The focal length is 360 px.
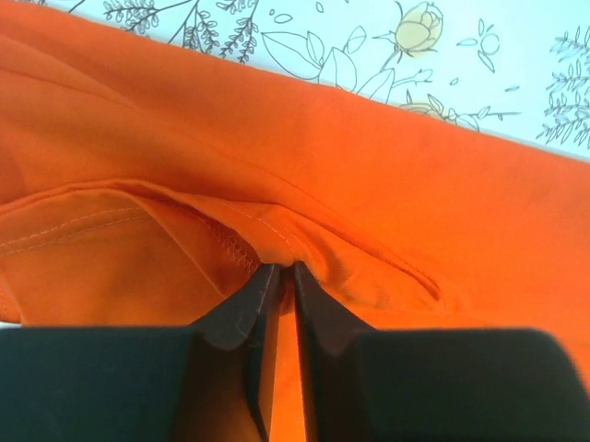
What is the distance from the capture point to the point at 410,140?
0.14 meters

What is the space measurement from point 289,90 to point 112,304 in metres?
0.12

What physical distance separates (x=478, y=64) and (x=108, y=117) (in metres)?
0.14

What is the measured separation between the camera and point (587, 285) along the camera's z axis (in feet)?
0.56

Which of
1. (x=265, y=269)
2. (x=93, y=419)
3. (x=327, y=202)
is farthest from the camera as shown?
(x=327, y=202)

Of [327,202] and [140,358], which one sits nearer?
[140,358]

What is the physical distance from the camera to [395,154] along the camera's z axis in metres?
0.14

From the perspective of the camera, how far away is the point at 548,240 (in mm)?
163

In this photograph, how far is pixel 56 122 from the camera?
124 mm

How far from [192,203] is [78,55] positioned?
0.212 feet

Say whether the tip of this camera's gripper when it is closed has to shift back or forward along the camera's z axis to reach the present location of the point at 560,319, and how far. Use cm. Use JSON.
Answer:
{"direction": "forward", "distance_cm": 2.7}

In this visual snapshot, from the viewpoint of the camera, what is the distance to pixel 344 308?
0.302 ft

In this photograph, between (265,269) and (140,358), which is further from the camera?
(265,269)

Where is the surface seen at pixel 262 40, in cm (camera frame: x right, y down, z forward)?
(-1.0, -6.9, 13.5)

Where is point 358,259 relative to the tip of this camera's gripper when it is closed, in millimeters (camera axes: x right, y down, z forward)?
(31, -3, 2)

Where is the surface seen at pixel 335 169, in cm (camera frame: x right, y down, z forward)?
(1.9, -2.2, 14.4)

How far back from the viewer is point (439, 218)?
155mm

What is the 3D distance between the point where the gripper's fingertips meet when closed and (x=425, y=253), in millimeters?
63

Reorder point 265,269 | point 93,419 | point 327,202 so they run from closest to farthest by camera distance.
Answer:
1. point 93,419
2. point 265,269
3. point 327,202

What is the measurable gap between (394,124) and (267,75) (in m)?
0.05

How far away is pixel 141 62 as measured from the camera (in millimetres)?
127

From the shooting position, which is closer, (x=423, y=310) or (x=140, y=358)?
(x=140, y=358)

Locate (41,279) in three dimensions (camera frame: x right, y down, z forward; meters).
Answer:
(-0.102, 0.023, 0.148)

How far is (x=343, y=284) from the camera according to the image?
14.9 cm

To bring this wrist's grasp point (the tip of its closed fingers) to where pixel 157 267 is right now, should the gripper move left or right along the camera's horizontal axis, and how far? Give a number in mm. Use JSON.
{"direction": "left", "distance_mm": 54}

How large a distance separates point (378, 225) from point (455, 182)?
0.04 metres

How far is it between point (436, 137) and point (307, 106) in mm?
54
